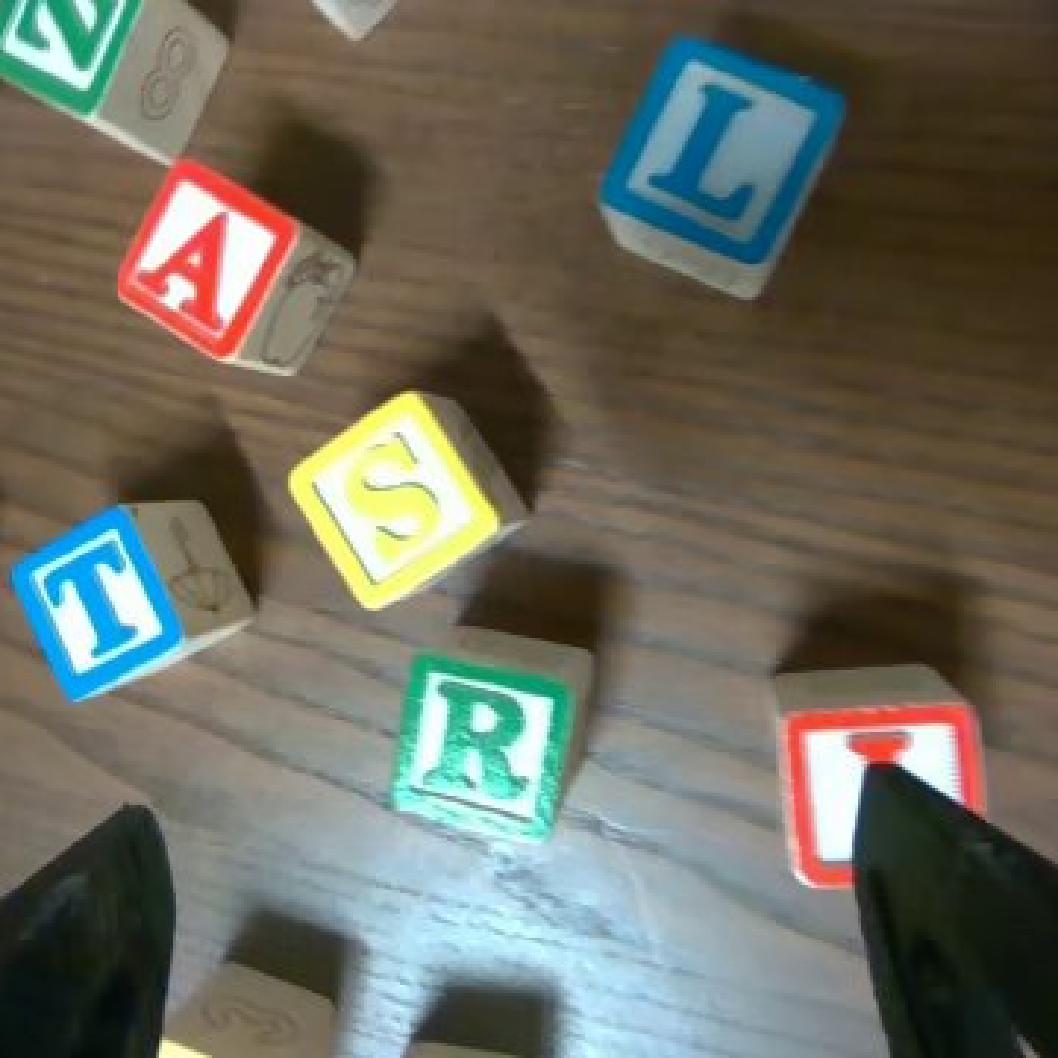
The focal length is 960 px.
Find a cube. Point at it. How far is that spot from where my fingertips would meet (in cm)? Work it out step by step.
Where the fingertips would meet: at (482, 874), depth ≈ 9.5 cm
Cube: at (236, 277), depth ≈ 17.5 cm
Forward = object depth - fingertip depth = 17.5 - 9.5 = 8.0 cm
Right of the fingertips ≈ -4.5 cm
Down from the fingertips ≈ -8.0 cm
Straight-line distance = sqrt(forward^2 + right^2 + down^2) = sqrt(8.0^2 + (-4.5)^2 + (-8.0)^2) = 12.2 cm
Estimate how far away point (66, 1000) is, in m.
0.08
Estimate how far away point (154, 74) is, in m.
0.19
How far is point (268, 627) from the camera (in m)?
0.21
